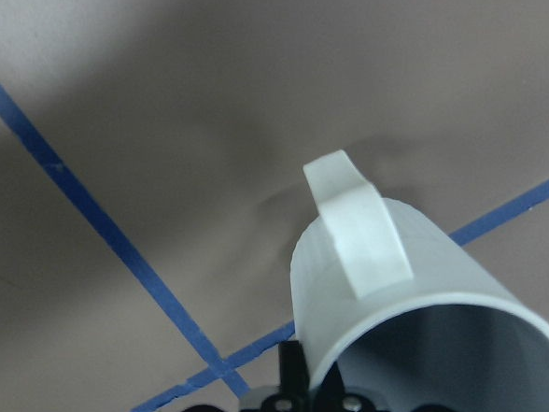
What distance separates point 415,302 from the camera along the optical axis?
0.117 meters

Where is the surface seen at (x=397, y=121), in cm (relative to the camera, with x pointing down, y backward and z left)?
(-3.8, -19.9, -5.6)

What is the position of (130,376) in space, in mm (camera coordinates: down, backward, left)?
(94, -238, 80)

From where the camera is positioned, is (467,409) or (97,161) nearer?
(467,409)

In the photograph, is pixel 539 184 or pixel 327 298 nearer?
pixel 327 298

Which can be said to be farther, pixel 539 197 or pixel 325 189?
pixel 539 197

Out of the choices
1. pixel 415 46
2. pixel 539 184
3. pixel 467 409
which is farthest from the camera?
pixel 539 184

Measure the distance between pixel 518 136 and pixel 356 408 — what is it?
0.517 ft

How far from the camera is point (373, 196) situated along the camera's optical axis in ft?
0.431

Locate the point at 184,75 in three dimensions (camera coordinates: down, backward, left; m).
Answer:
(-0.057, -0.187, 0.039)

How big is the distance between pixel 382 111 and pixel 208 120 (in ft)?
0.258

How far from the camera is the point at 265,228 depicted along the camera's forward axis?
0.213 meters

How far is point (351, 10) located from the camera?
0.599 ft

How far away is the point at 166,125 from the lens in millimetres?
194

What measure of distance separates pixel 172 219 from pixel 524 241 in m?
0.179

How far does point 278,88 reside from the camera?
0.627 feet

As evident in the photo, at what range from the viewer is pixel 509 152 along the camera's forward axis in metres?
0.207

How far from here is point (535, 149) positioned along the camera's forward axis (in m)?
0.207

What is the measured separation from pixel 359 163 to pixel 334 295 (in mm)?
85

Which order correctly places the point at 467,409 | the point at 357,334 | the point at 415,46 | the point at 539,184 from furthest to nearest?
the point at 539,184 → the point at 415,46 → the point at 467,409 → the point at 357,334

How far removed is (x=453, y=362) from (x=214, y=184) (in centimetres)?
12.9

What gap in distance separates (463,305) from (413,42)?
0.114 metres

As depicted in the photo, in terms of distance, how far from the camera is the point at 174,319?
0.745ft
